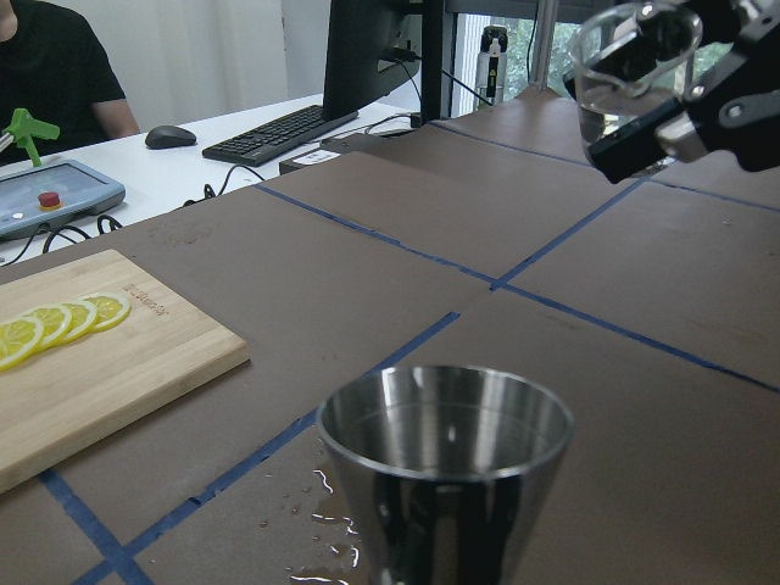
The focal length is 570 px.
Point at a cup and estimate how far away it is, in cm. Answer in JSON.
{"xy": [445, 453], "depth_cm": 13.4}
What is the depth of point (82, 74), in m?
1.36
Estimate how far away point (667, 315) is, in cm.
52.1
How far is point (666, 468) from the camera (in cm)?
36.6
